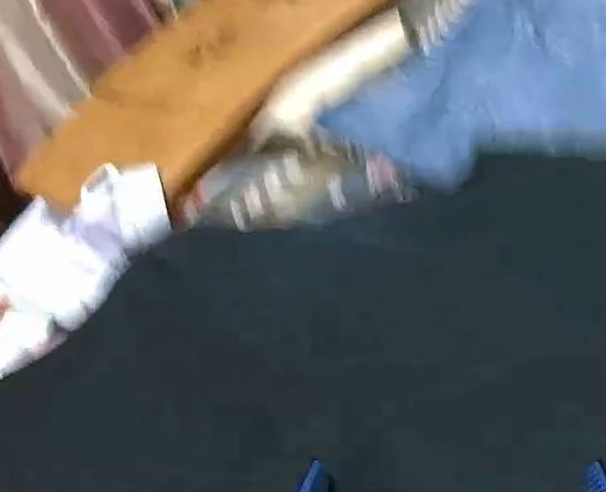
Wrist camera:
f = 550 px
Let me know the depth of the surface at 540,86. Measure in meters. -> 0.382
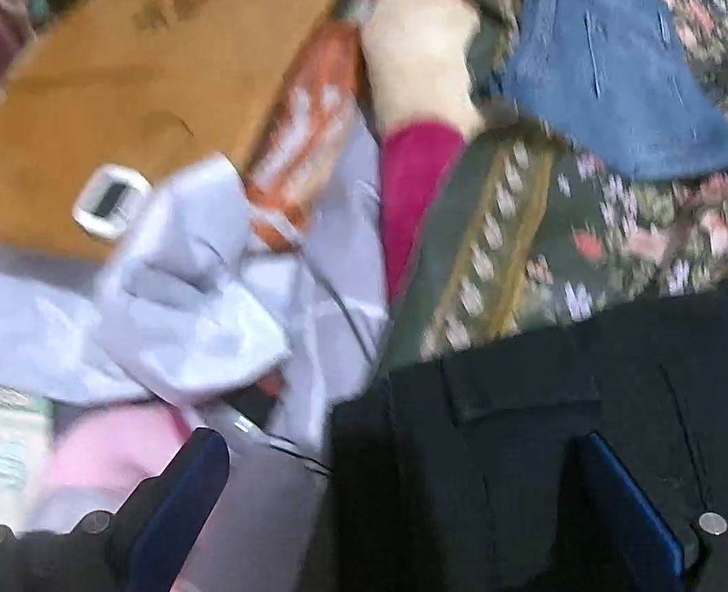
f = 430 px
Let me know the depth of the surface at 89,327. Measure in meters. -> 0.285
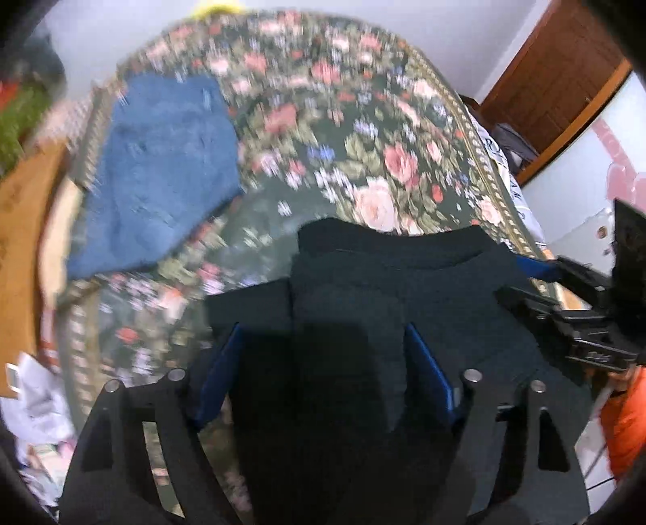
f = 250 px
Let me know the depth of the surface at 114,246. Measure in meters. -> 0.207
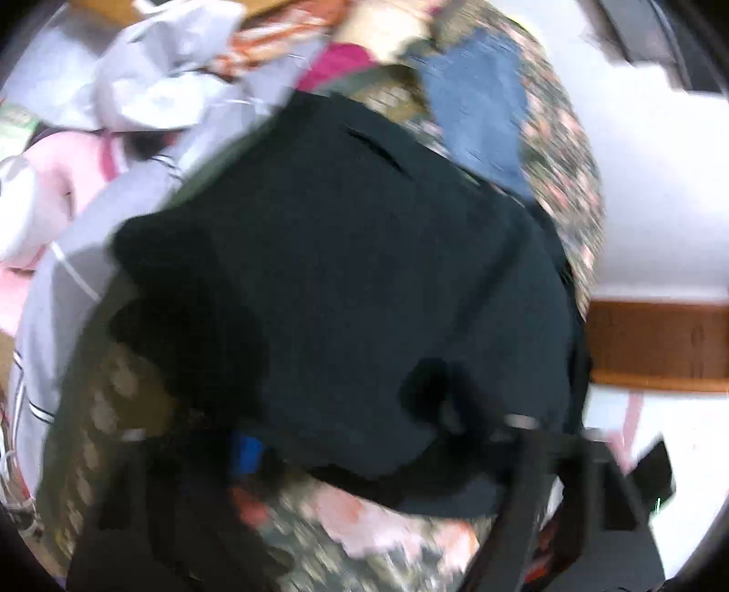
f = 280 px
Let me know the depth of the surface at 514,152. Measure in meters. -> 0.380
